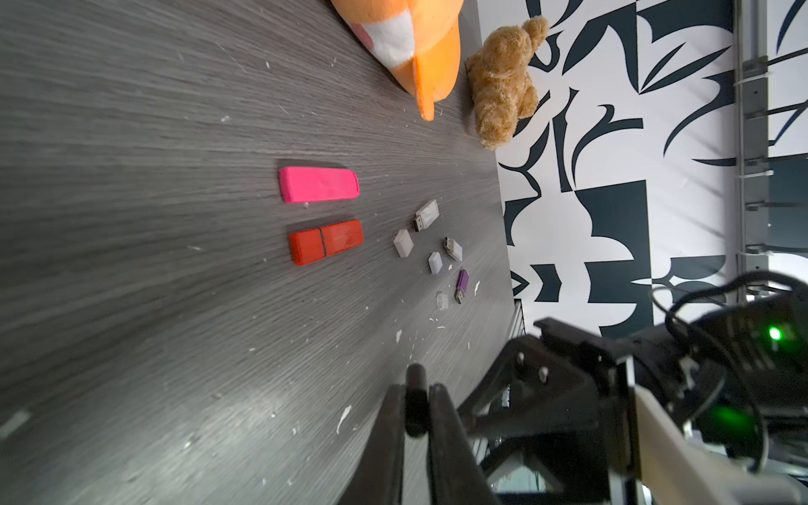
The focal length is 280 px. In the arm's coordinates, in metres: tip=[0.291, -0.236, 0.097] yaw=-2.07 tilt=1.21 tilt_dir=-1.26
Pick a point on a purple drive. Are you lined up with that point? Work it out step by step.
Purple drive: pixel (464, 272)
Where the gripper would land, going straight down: (259, 382)
Error right in the image ≈ 0.280 m
Error up in the image ≈ 0.092 m
Image right, in the arm's axes = (cos(yaw), sin(yaw)) = (cos(-2.07), sin(-2.07)) = (-0.479, -0.878)
Image up, in the arm's axes = (-sin(yaw), cos(yaw)) = (0.878, -0.479)
Move = error right × image right + error up × image up = 0.280 × (-0.479, -0.878) + 0.092 × (0.878, -0.479) = (-0.053, -0.290) m
Goal = tip + move = (0.291, -0.236) + (-0.053, -0.290) = (0.238, -0.526) m
Length of the move = √((-0.053)² + (-0.290)²) = 0.295 m
Lined up (within 0.02 m)? 0.295 ≥ 0.02, so no
